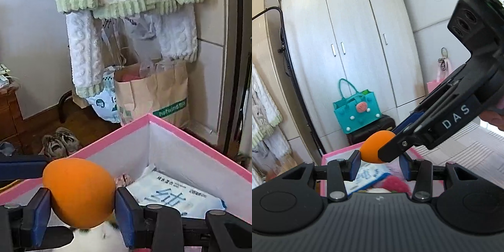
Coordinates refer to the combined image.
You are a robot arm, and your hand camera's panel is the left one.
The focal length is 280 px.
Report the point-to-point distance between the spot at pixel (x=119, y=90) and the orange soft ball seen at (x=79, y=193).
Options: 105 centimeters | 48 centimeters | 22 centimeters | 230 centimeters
105 centimeters
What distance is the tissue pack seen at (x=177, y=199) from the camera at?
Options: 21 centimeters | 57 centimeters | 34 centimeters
34 centimeters
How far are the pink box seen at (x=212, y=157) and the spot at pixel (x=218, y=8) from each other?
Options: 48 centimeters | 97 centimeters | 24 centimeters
97 centimeters
